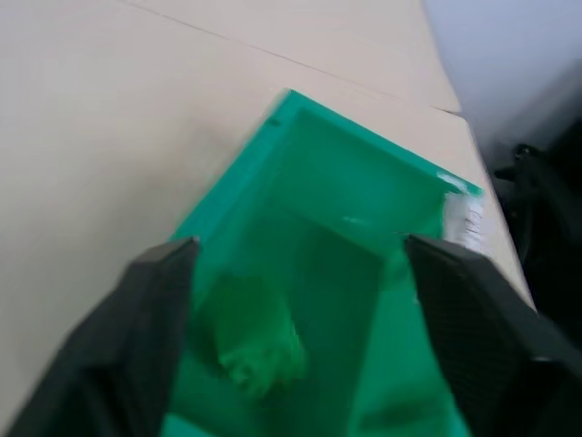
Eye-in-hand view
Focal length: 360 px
Camera-to-green block at pixel (255, 350) range?
A: 16.4 cm B: 25.3 cm
Answer:
A
Camera-to-spot at (550, 66) range?
A: 8.4 cm B: 78.6 cm C: 37.4 cm D: 17.8 cm
Answer:
B
Camera-to-spot at (526, 107) range?
A: 121.1 cm B: 172.6 cm C: 246.1 cm D: 84.9 cm
Answer:
D
Camera-to-spot at (542, 86) range?
A: 81.6 cm B: 39.8 cm
Answer:
A
Camera-to-spot at (272, 408) range?
A: 17.0 cm B: 4.1 cm C: 8.4 cm D: 2.0 cm
Answer:
A
